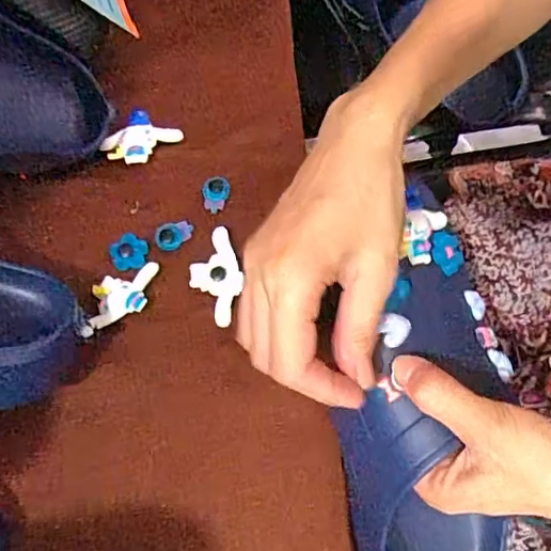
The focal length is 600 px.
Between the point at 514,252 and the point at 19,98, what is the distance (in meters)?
0.37

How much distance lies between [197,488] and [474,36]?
0.32 m

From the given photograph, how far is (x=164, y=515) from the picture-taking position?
38.3cm

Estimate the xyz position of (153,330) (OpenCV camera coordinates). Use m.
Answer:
(-0.081, 0.036, 0.404)

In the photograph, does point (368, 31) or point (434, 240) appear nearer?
point (434, 240)

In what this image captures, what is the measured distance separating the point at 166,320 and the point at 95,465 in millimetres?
100

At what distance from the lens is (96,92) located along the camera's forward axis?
42.4cm

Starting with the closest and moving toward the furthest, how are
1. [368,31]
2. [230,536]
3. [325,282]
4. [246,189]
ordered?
[325,282], [230,536], [246,189], [368,31]

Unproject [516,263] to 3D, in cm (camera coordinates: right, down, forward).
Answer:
(19.1, -1.0, 46.3)

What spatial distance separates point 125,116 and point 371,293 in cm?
25.5

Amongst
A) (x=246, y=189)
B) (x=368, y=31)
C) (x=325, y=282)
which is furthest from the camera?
(x=368, y=31)

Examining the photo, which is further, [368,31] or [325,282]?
[368,31]

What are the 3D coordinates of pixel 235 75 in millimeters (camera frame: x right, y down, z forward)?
(-30, -154, 459)

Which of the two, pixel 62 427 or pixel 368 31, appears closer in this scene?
pixel 62 427

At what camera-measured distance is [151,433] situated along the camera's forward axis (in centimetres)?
39.6

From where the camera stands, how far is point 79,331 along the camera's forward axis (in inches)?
15.35

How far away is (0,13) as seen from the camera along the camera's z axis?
1.217ft

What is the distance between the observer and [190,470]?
0.39 m

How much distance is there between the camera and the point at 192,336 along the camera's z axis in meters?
0.41

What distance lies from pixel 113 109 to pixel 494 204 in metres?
0.30

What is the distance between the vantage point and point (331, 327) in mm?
278

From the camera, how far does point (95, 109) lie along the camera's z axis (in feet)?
1.39

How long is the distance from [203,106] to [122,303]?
0.16 meters
